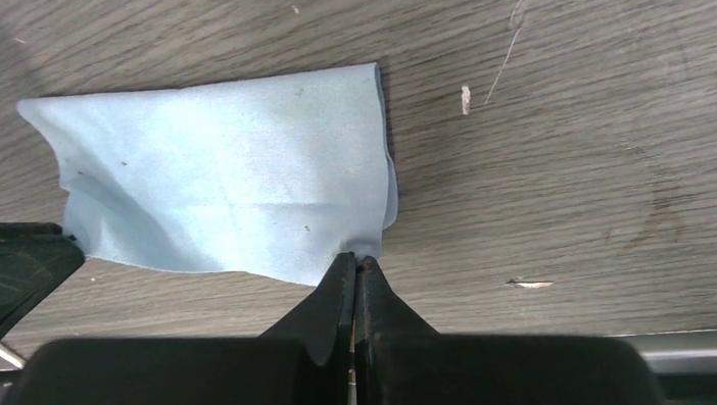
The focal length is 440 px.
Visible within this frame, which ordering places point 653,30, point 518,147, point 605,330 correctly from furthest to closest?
point 605,330 → point 518,147 → point 653,30

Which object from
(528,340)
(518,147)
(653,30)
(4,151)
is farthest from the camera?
(4,151)

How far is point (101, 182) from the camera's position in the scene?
0.569ft

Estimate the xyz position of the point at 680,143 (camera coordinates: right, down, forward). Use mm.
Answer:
(86, -16, 116)

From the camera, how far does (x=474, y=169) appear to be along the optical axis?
0.135 metres

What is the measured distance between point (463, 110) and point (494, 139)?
0.50 inches

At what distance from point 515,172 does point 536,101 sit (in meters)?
0.022

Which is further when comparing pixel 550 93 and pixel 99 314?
pixel 99 314

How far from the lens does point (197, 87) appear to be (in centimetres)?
14.4

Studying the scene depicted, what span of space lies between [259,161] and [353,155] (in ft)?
0.110

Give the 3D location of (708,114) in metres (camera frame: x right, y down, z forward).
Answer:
(0.089, -0.022, 0.111)

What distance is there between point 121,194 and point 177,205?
0.023 m

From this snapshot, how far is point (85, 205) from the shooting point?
16.5cm

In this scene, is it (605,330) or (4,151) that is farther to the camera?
(4,151)

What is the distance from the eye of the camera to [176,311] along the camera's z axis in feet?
0.686

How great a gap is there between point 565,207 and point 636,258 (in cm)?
2.9

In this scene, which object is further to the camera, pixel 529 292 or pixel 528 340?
pixel 529 292

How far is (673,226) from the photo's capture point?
0.418ft

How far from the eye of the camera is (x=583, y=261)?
0.141 metres

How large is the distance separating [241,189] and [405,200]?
59 millimetres

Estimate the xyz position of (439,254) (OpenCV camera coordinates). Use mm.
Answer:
(28, 18, 154)

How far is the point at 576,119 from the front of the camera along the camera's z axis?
12.0 centimetres

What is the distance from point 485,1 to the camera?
0.367 feet
